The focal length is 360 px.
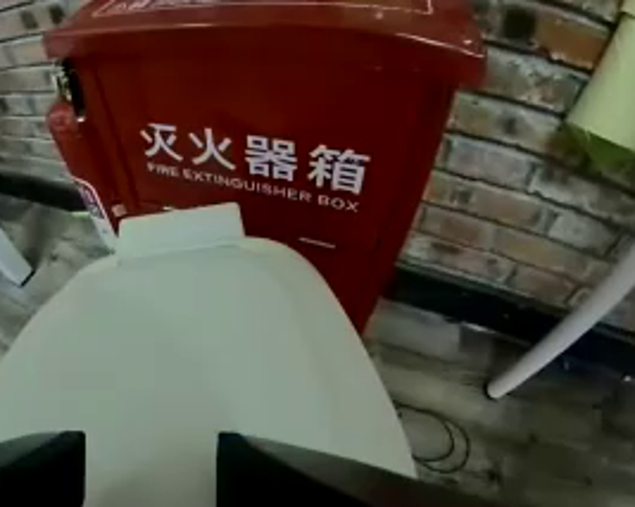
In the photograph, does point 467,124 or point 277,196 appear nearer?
point 277,196

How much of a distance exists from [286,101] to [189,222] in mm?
120

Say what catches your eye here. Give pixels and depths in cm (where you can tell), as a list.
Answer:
- lid [191, 360]
- red fire extinguisher box [262, 132]: 29.4 cm

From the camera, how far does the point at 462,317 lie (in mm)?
694

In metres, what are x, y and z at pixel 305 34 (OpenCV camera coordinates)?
(0.002, -0.140, 0.223)

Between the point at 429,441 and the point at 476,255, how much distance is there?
28.9cm

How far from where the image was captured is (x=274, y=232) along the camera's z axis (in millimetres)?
385

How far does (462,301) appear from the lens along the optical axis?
66.7 centimetres

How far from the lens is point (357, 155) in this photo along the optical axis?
29.5 centimetres

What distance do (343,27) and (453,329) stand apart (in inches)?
23.15

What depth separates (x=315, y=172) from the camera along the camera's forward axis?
0.316 metres

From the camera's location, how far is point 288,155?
30.7 centimetres

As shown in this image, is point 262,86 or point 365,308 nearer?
point 262,86

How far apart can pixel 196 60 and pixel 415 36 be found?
6.10 inches

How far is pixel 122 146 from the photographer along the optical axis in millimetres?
337

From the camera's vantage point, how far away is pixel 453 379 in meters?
0.628

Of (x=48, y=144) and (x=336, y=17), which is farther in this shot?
(x=48, y=144)

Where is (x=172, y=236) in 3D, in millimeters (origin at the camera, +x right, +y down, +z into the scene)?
(-109, -14, 262)
